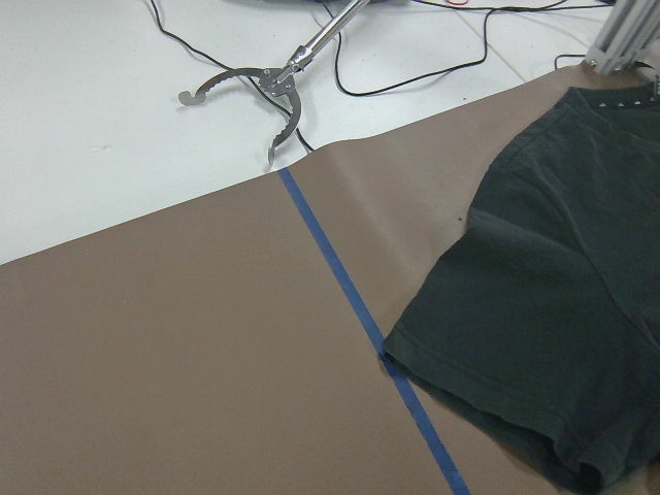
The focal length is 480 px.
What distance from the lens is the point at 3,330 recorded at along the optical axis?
0.358 meters

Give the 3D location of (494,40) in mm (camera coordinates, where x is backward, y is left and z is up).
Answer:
(-722, -247, 316)

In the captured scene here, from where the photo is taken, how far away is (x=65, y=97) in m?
0.619

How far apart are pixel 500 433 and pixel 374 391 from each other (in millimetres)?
90

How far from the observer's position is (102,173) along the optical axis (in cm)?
55.9

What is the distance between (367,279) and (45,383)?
0.248 metres

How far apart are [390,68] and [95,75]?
1.320 ft

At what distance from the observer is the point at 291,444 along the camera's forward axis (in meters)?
0.325

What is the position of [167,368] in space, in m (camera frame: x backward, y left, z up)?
(-0.348, 0.118, -0.086)

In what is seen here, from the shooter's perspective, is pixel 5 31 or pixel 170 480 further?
pixel 5 31

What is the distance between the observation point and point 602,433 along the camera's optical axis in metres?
0.324

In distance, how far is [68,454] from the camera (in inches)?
12.48

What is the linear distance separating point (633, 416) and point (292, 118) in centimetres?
46.0

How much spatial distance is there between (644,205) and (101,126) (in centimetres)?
60.3

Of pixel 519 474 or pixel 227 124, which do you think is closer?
pixel 519 474

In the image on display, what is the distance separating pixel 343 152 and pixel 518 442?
11.07 inches

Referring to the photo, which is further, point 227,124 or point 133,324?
point 227,124

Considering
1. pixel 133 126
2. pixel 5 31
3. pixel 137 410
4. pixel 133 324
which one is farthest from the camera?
pixel 5 31

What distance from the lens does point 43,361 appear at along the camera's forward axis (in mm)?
347

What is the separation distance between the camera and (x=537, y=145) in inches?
18.16

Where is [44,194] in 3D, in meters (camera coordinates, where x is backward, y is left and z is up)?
(-0.540, 0.322, 0.063)

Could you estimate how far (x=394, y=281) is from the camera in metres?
0.390

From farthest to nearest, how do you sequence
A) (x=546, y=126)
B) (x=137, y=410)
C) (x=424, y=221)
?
(x=546, y=126) → (x=424, y=221) → (x=137, y=410)
